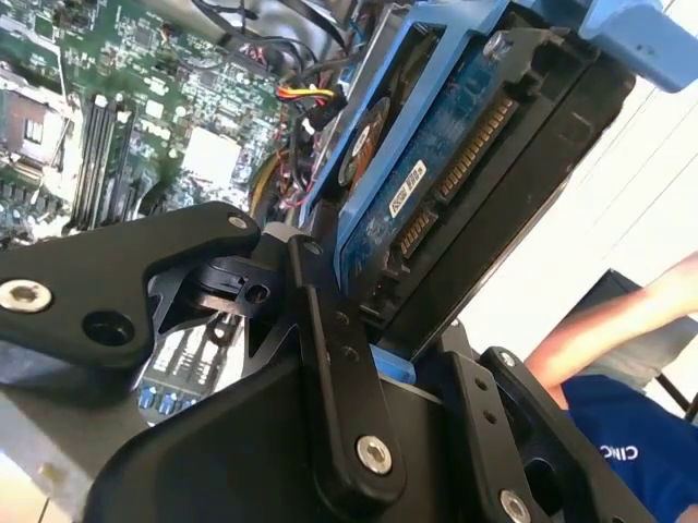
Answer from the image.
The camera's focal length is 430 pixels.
From where the camera stands, is the disk at pixel column 436, row 185 or the spot at column 141, row 144 closer?
A) the disk at pixel column 436, row 185
B) the spot at column 141, row 144
A) the disk at pixel column 436, row 185
Quick sanity check: the spot at column 414, row 414 more than 4.9 cm out from the camera?
A) No
B) Yes
B) Yes
camera to the spot at column 123, row 133 distance pls
A) 40.9 cm
B) 88.5 cm
C) 60.1 cm
A) 40.9 cm
